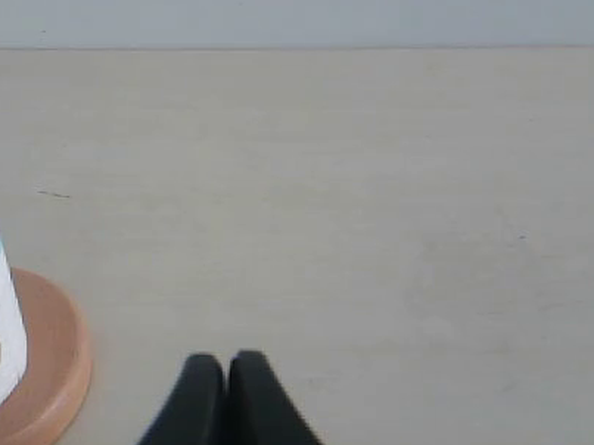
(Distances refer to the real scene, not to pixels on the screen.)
(1) Between the spot at (538,156) and the spot at (254,249), how far is it?
Solution: Approx. 22.3 cm.
(2) Would you say the spot at (386,137) or the spot at (537,230) is farther from the camera?
Solution: The spot at (386,137).
(3) Depth-wise, which is further back, the spot at (512,293) or the spot at (98,179)?
Solution: The spot at (98,179).
(4) How far is the spot at (549,33) from me, looking through this camera?
Solution: Approx. 66.6 cm.
(5) what depth is the spot at (538,156) at
Solution: Approx. 52.2 cm.
(6) Could you check if the spot at (254,249) is closer to the camera than 20 cm? True or false?
Solution: False.
(7) Distance, the spot at (549,33) to the spot at (512,293)?
Solution: Approx. 35.0 cm.
(8) dist the spot at (386,137) to the spot at (98,179)?
Solution: Approx. 21.0 cm.
